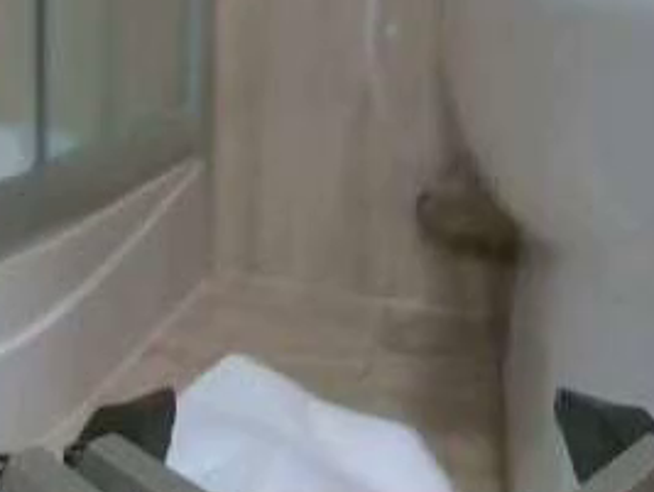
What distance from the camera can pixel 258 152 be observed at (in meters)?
1.177

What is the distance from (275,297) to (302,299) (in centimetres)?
3.9

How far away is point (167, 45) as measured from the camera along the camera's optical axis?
1.147 meters

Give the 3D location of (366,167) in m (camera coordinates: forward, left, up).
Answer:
(1.148, -0.057, 0.087)

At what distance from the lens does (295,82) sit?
1149 mm

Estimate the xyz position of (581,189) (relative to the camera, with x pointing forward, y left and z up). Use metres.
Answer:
(0.517, -0.165, 0.028)

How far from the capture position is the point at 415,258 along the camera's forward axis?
1.154m

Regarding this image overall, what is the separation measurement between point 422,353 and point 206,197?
0.379 meters

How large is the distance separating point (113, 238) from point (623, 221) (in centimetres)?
60.7

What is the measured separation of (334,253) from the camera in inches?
46.31

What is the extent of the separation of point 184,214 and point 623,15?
78.3cm

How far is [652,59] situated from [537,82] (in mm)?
100

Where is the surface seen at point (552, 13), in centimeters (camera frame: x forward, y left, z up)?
(48.7, -14.0, 10.9)

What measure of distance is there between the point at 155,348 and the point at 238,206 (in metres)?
0.257

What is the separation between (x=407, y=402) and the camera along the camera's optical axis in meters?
0.919

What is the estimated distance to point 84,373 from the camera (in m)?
0.872

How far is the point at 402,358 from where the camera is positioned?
1017 mm

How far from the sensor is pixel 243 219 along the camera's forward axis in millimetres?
1198
